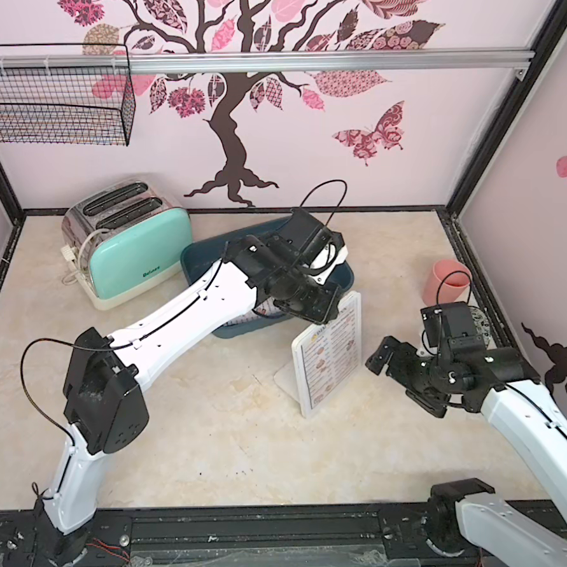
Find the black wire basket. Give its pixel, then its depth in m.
(90, 105), 0.815 m
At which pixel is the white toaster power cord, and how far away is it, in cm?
(75, 276), 106.4 cm
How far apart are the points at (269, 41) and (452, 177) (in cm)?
64.2
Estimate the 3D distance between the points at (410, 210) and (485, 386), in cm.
79.2
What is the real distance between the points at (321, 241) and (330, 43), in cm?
52.5
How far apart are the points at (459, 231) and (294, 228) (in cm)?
83.7
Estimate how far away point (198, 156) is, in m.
1.18
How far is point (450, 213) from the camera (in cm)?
126.0
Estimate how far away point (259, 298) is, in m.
0.58
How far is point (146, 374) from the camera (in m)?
0.49
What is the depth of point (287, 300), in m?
0.67
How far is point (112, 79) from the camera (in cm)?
94.4
